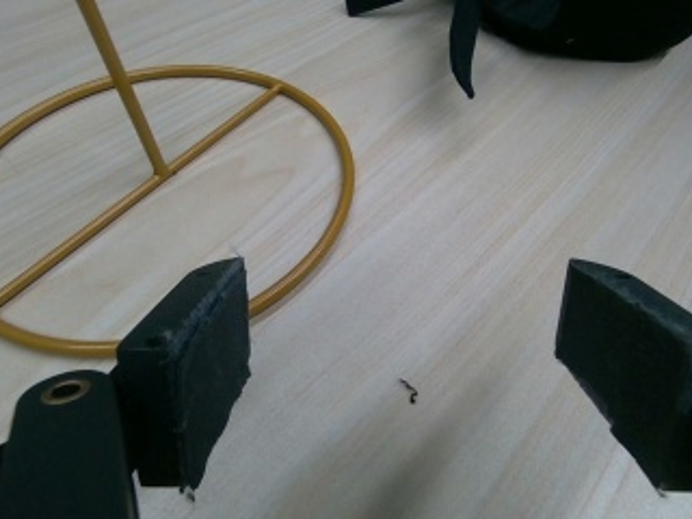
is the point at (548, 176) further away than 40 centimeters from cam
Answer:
no
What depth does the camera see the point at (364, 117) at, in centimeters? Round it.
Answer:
~22 centimeters
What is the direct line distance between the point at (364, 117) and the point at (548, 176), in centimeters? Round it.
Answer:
~9 centimeters
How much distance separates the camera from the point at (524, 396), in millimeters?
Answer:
~143 millimeters
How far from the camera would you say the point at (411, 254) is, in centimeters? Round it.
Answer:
~18 centimeters
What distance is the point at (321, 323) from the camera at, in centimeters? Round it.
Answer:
~16 centimeters
